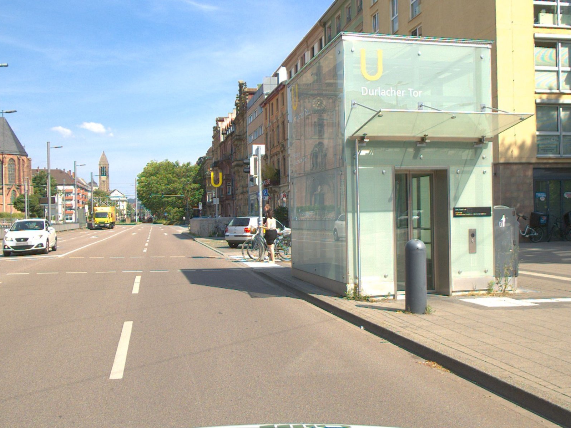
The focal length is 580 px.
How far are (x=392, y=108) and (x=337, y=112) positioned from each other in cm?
93

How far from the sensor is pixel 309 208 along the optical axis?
11702 mm

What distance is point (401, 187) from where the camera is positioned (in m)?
10.4

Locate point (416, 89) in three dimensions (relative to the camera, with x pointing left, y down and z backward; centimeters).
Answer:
(-225, -204, -993)

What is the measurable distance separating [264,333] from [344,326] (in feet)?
3.72

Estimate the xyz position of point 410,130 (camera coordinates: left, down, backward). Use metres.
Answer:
(-2.06, -1.32, -9.53)

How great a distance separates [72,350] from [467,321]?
4.84 meters

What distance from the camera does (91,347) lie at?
6.65 m

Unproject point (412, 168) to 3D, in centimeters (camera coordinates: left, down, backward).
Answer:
(-216, -74, -985)

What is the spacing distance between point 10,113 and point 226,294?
110 ft

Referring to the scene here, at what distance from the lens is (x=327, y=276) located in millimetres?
10619

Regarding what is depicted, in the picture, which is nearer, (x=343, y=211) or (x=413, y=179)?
(x=343, y=211)

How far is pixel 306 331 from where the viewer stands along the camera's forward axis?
7.40 m

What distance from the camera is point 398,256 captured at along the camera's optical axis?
9.87 metres

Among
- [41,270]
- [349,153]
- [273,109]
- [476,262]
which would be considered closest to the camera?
[349,153]

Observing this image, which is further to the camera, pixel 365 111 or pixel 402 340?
pixel 365 111

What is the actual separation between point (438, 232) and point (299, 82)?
13.8ft

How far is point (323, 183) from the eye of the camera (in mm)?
10792

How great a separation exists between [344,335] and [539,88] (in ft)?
72.3

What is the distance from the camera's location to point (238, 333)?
7.36m

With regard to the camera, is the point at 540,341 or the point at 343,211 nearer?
the point at 540,341

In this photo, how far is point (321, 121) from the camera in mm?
10685

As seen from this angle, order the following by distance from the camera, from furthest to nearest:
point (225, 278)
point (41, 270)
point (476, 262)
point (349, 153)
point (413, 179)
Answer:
point (41, 270) → point (225, 278) → point (413, 179) → point (476, 262) → point (349, 153)
